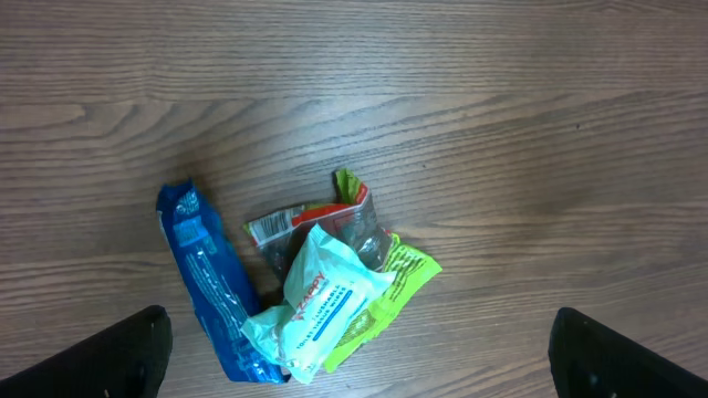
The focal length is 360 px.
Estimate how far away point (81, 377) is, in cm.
6.5
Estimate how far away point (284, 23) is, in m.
0.304
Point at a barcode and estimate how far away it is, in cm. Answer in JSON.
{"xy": [271, 226], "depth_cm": 30.4}
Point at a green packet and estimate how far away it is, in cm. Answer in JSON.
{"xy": [409, 261], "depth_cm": 34.3}
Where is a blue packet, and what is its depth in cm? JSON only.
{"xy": [222, 293], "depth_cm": 28.4}
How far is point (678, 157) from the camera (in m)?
0.399
